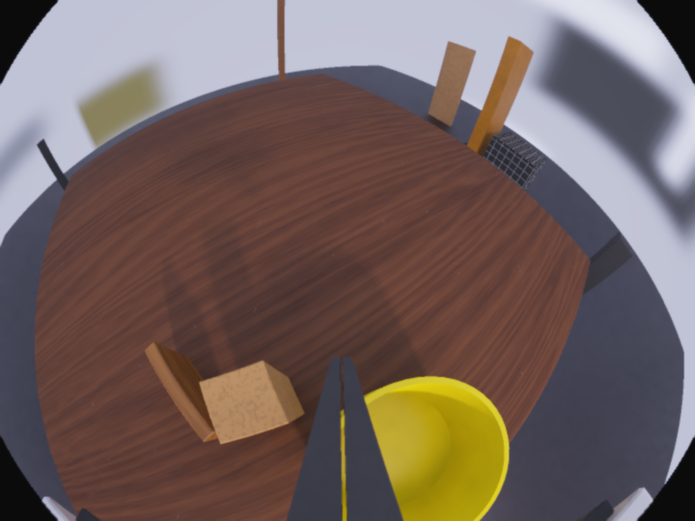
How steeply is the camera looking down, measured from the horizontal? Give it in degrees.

roughly 57 deg

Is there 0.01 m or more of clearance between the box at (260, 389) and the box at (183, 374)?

yes

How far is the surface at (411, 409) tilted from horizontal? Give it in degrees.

roughly 0 deg

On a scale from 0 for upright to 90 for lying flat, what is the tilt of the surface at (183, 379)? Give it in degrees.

roughly 0 deg

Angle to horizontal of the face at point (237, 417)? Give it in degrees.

roughly 0 deg

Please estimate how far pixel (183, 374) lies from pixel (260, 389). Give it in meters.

roughly 0.10 m

